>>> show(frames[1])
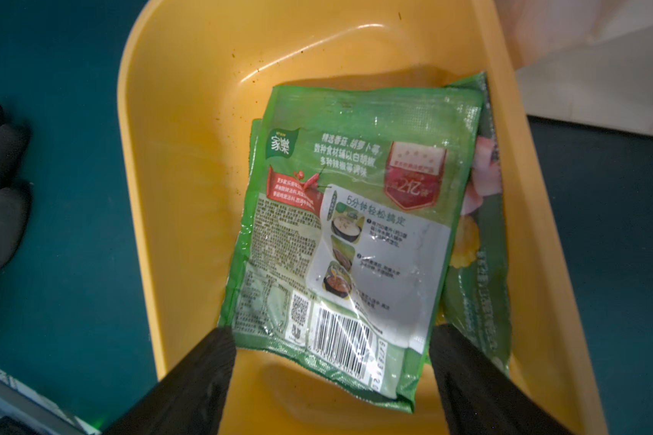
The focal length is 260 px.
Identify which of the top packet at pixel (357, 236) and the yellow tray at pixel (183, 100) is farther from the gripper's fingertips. the yellow tray
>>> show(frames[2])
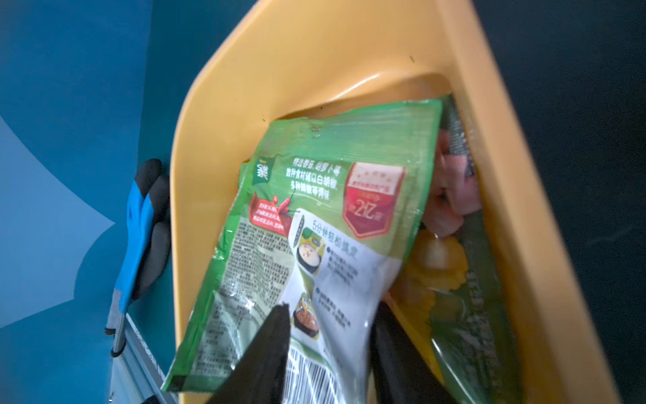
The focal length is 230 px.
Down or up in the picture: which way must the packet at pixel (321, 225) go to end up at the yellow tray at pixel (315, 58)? up
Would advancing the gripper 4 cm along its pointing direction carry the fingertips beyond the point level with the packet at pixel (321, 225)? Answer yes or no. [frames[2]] yes
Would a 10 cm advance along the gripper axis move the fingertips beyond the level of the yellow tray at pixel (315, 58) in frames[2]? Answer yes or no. yes
